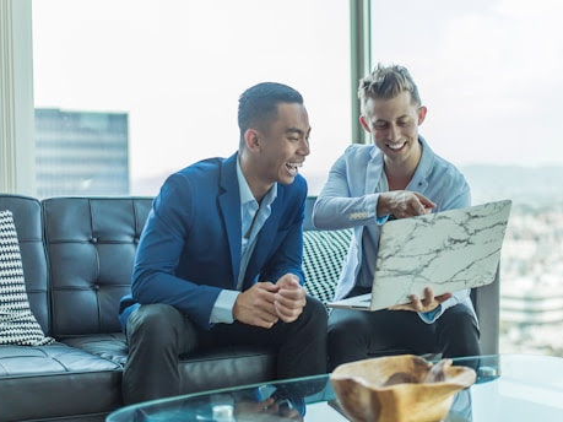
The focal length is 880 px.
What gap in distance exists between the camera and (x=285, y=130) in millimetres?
2340

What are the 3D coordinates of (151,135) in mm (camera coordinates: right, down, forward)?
(-537, -312, 3640)

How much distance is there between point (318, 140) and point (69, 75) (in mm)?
1157

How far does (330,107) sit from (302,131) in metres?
1.70

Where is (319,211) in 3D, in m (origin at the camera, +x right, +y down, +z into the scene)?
(0.11, 0.00, 2.50)

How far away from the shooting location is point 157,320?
2.08 m

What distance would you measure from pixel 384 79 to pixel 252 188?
477mm

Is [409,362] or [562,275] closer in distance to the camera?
[409,362]

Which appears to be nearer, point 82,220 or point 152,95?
point 82,220

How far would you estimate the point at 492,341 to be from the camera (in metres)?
2.46

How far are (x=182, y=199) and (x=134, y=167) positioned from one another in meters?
1.38

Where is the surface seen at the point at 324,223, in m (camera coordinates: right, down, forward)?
(0.12, 0.04, 2.48)

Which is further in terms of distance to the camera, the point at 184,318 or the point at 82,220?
the point at 82,220

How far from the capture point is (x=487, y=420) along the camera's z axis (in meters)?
1.53

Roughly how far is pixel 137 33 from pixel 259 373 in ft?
6.02

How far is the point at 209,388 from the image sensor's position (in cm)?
219

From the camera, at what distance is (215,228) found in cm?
231

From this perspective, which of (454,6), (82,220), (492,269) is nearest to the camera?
(492,269)

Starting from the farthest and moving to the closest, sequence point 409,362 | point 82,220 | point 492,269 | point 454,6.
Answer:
1. point 454,6
2. point 82,220
3. point 492,269
4. point 409,362

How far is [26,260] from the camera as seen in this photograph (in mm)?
2622

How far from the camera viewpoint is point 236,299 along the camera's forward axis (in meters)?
2.11

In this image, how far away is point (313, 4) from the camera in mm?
4001

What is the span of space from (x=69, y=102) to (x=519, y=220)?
180 cm
